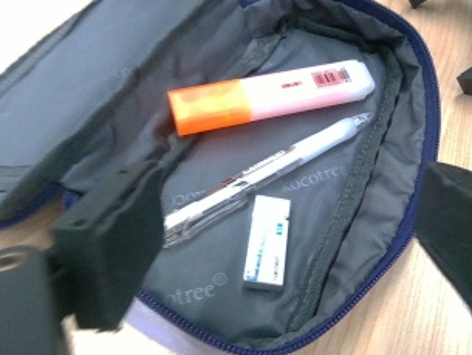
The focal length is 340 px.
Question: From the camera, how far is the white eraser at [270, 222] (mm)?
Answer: Roughly 160 mm.

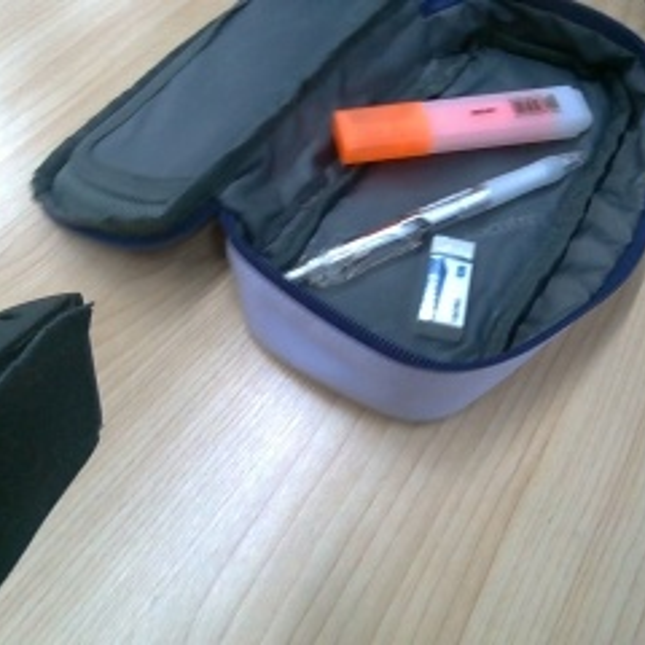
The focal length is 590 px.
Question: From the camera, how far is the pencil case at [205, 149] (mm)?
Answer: Roughly 239 mm.

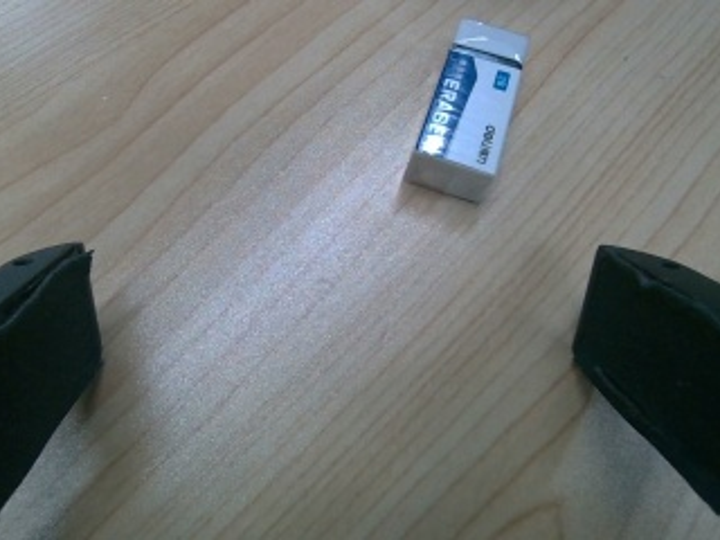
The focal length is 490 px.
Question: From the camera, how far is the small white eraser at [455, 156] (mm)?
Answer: Roughly 100 mm.

